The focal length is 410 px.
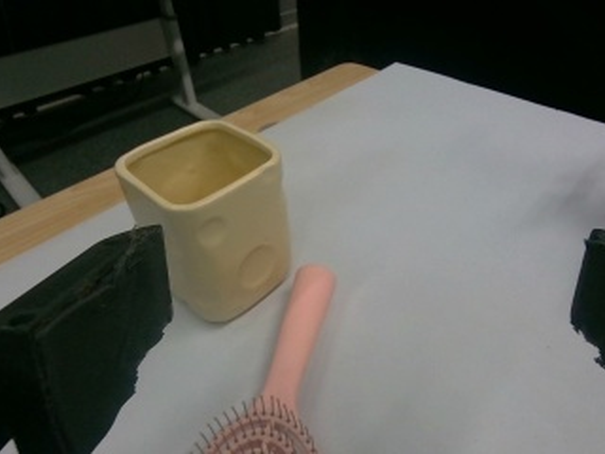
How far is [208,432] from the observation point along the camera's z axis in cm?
24.2

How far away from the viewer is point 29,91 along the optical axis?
1.475 metres

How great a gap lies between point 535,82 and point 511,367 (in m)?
0.562

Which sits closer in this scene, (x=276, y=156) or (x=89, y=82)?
(x=276, y=156)

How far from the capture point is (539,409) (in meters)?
0.236

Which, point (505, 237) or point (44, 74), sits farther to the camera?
point (44, 74)

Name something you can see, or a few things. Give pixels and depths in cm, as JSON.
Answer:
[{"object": "cup", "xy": [207, 216], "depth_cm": 22.9}, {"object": "brush", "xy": [293, 349], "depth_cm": 25.2}]

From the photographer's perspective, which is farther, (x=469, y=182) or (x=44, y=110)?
(x=44, y=110)

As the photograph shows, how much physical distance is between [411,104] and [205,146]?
335mm

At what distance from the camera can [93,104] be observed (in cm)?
196.6

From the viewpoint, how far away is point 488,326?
0.923 feet

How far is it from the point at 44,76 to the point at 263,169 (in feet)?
5.224

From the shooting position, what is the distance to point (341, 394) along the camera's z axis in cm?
25.3

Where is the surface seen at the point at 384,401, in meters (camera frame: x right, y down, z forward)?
(0.051, 0.107, 0.247)

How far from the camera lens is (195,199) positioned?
1.026 feet

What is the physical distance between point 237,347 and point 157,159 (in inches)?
5.36

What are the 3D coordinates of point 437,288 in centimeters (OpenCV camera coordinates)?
(10.4, 4.7, 30.9)

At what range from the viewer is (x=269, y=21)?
8.046ft
